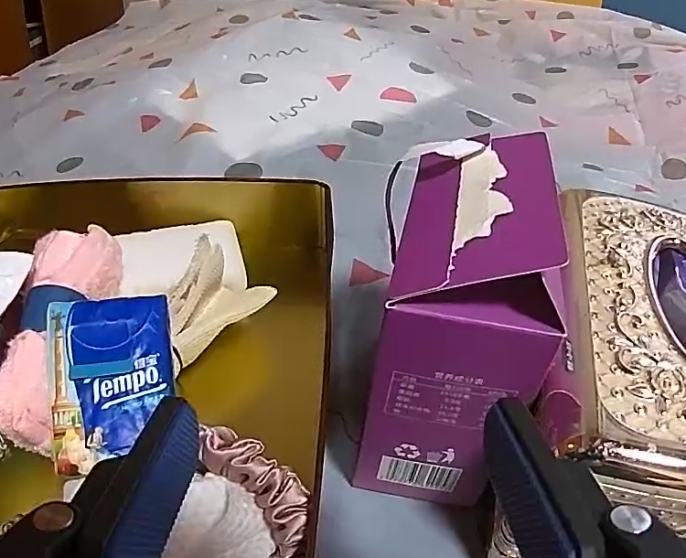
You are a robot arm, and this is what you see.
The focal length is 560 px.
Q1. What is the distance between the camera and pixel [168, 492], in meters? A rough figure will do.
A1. 0.09 m

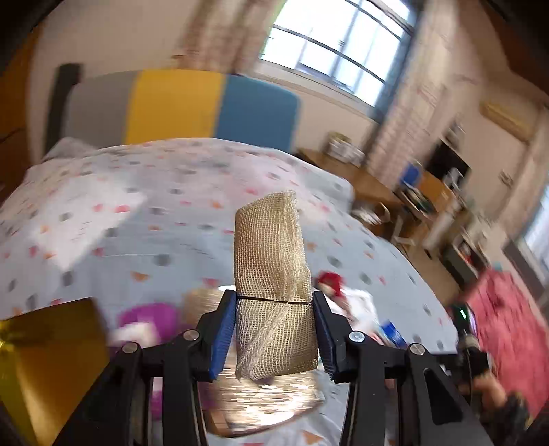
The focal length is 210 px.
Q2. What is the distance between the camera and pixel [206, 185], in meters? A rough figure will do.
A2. 0.60 m

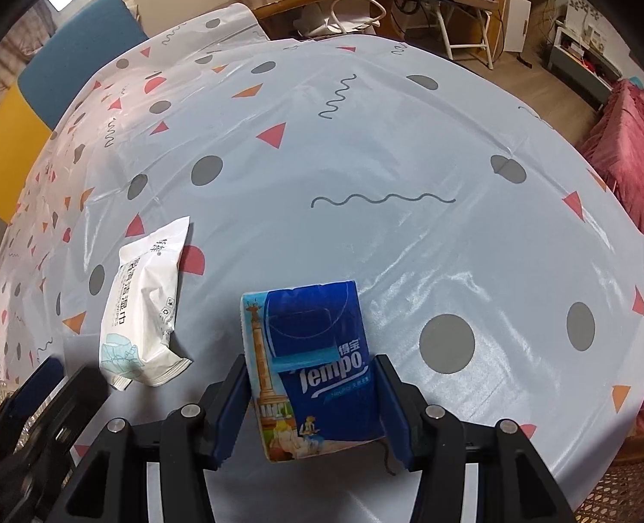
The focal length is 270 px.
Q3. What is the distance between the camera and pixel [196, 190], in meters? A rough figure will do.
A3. 0.20 m

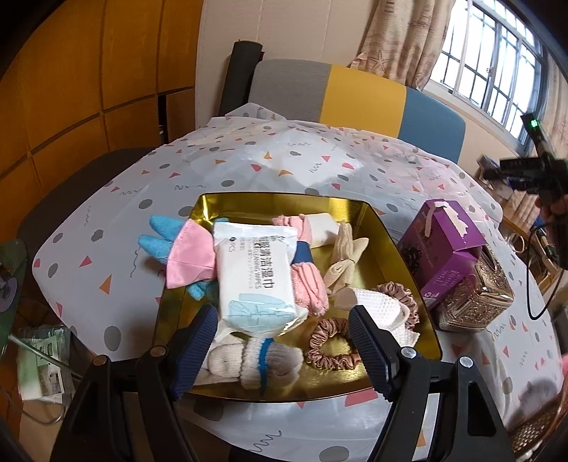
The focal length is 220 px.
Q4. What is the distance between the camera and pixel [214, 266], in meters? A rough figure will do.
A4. 0.20 m

